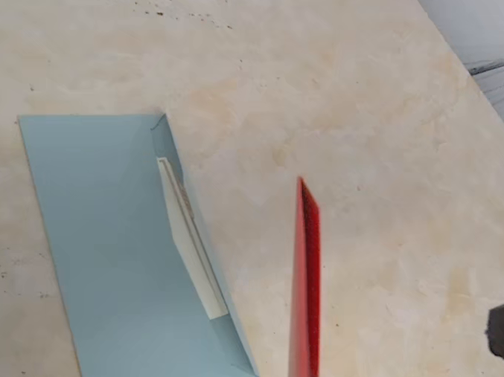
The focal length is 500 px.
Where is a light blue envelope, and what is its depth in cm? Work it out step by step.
Location: (158, 338)
Edge pixels: (58, 275), (208, 238)
Apparent size = √((208 - 58)² + (275 - 238)²) = 154 px
True size ≈ 10.7 cm
Depth = focal length · true size / apparent size = 500 · 10.7 / 154 = 34.7 cm
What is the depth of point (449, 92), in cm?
62.8
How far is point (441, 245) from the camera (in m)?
0.493
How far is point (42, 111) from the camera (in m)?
0.364
